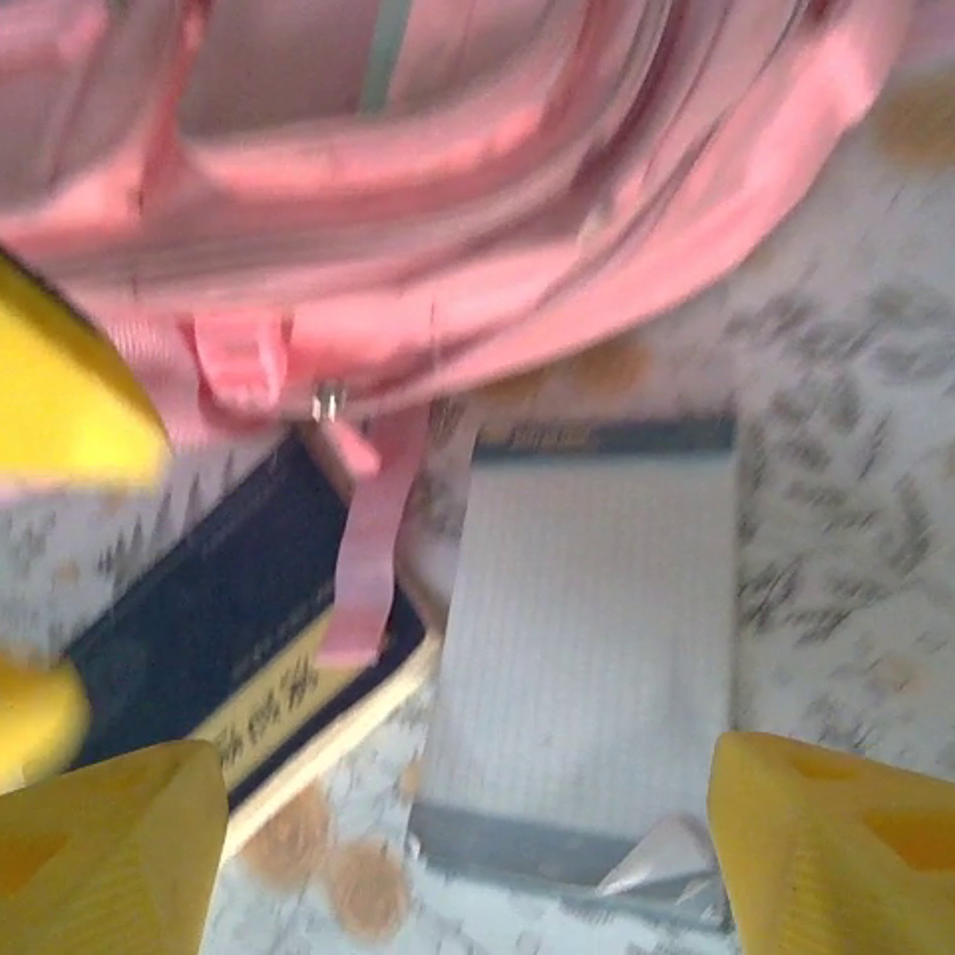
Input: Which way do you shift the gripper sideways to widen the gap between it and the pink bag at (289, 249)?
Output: right
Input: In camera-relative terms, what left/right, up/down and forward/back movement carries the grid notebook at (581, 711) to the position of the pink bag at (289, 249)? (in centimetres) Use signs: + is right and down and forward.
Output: [-9.5, -14.9, +1.9]
